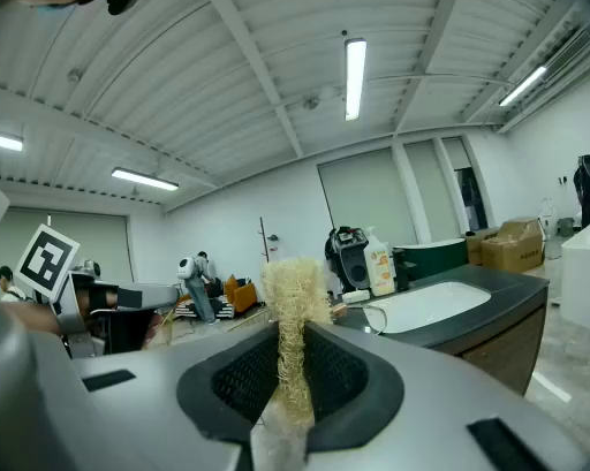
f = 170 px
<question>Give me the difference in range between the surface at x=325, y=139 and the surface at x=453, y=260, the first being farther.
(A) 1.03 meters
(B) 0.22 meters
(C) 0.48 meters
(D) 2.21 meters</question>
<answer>(A) 1.03 meters</answer>
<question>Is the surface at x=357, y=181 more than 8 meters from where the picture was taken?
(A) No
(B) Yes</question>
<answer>(A) No</answer>
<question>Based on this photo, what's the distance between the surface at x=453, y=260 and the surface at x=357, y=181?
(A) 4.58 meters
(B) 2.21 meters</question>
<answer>(B) 2.21 meters</answer>
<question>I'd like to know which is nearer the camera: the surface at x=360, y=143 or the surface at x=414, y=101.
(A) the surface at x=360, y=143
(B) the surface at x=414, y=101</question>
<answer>(B) the surface at x=414, y=101</answer>
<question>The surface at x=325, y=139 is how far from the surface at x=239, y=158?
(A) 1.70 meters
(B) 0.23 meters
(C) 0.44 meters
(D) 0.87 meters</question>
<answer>(A) 1.70 meters</answer>
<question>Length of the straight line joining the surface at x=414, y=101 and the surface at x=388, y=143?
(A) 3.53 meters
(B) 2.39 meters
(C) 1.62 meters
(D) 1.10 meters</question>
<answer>(D) 1.10 meters</answer>
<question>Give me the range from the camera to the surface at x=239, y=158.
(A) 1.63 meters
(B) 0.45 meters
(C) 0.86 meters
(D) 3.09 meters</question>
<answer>(D) 3.09 meters</answer>
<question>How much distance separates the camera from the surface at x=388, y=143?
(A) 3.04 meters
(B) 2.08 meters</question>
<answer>(A) 3.04 meters</answer>
